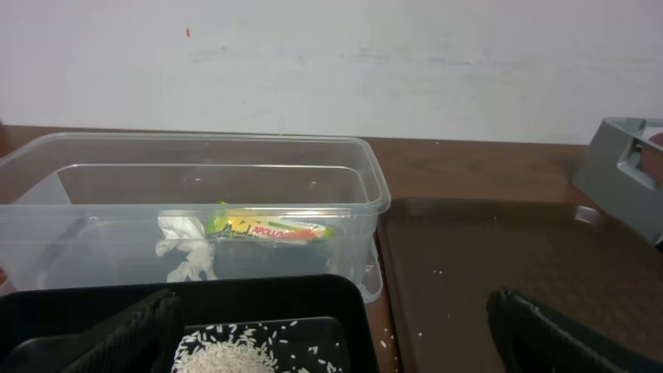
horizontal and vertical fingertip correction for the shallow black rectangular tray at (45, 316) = 218 mm to the left; 126 mm down
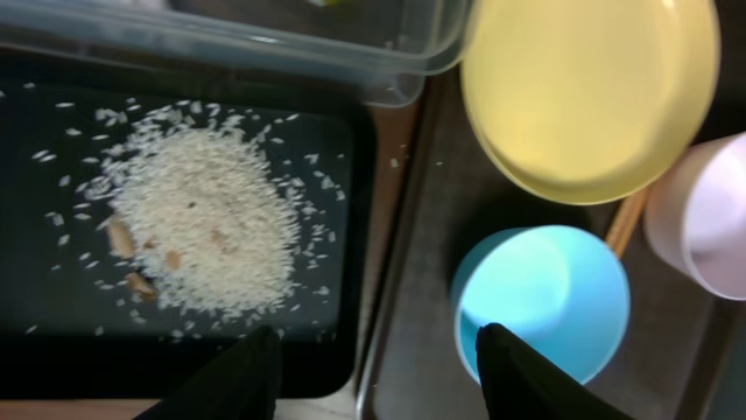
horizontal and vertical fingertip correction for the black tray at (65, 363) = 202 mm to the left; 125 mm down
